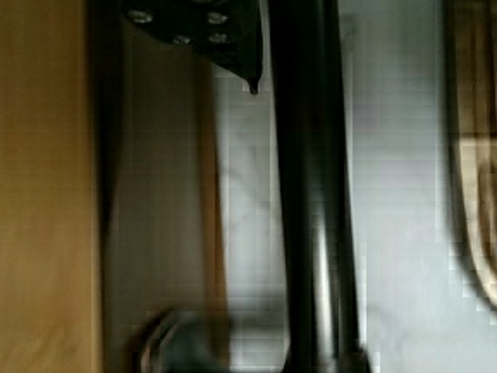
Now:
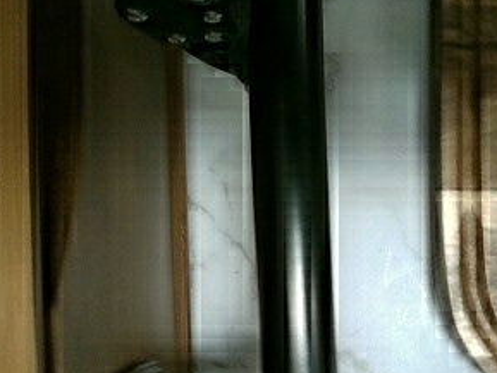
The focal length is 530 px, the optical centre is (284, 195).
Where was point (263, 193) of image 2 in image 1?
[287, 140]
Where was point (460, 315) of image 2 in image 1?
[480, 262]
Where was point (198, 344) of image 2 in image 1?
[231, 303]
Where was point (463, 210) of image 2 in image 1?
[480, 159]
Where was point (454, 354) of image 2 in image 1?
[477, 301]
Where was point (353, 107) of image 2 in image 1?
[369, 68]
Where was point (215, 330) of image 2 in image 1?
[247, 289]
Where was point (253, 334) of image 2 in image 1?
[281, 294]
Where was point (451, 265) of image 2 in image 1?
[470, 213]
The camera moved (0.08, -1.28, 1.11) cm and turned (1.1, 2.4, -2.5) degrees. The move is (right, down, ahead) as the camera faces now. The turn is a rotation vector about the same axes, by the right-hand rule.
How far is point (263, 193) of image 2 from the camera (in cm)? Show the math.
Match in image 1: (287, 140)
Lens distortion: small
Corrected for the turn = (287, 140) rotated by (-1.1, -2.4, 2.5) degrees = (267, 150)
Shift in y = 150 - 193 = -43 px
Pixels from centre = 150 - 195 = -45 px
Depth = (focal length * move down - pixels from centre * move ahead) / shift = (530 * (-1.28) - (-45) * 1.11) / (-43) = (-678.4 - (-49.95)) / (-43) = -628.45 / (-43) = 14.6 cm
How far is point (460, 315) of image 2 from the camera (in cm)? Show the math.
Match in image 1: (480, 262)
Lens distortion: small
Corrected for the turn = (480, 262) rotated by (-1.1, -2.4, 2.5) degrees = (452, 279)
Shift in y = 279 - 315 = -36 px
Pixels from centre = 279 - 195 = 84 px
Depth = (focal length * move down - pixels from centre * move ahead) / shift = (530 * (-1.28) - 84 * 1.11) / (-36) = (-678.4 - 93.24) / (-36) = -771.64 / (-36) = 21.4 cm
